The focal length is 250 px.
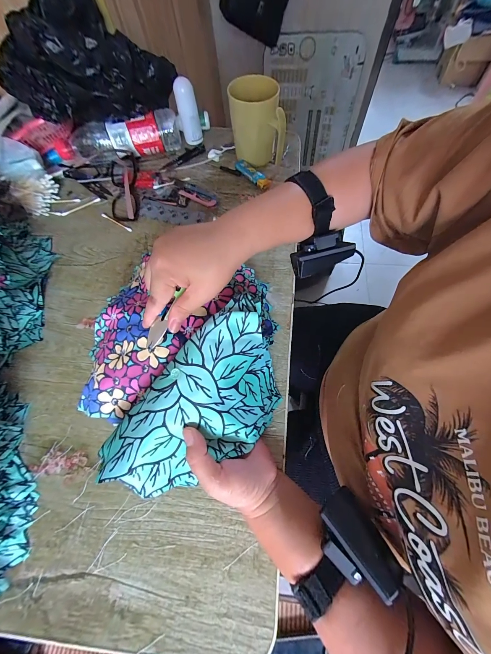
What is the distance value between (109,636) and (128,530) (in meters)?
0.080

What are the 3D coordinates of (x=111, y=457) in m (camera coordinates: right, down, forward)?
(-0.122, 0.120, 0.232)

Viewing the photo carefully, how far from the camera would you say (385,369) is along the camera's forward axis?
0.215m

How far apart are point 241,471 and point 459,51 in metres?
2.933

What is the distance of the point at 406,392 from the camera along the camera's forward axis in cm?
19.4

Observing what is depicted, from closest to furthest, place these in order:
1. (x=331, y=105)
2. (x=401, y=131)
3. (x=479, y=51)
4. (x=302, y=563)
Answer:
(x=302, y=563)
(x=401, y=131)
(x=331, y=105)
(x=479, y=51)

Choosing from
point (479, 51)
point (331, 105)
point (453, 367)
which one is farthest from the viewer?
point (479, 51)

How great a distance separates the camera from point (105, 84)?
0.386 m

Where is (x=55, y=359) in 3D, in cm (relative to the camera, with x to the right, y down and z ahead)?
(-25.9, 4.6, 35.1)

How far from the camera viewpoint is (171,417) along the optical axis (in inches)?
9.09

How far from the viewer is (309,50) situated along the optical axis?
0.958m

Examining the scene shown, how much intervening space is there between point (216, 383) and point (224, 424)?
44 millimetres

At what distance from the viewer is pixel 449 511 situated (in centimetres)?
15.3

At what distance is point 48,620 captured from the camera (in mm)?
248

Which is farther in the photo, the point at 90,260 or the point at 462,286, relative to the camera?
the point at 90,260

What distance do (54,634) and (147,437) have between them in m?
0.217

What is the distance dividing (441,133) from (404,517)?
0.303m

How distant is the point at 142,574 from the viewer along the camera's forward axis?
0.842ft

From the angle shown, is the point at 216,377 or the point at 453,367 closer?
the point at 453,367

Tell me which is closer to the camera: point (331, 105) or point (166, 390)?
point (166, 390)

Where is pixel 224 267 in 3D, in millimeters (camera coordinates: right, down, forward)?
(-19, -55, 231)

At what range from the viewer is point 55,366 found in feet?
1.137

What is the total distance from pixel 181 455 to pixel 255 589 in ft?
0.514
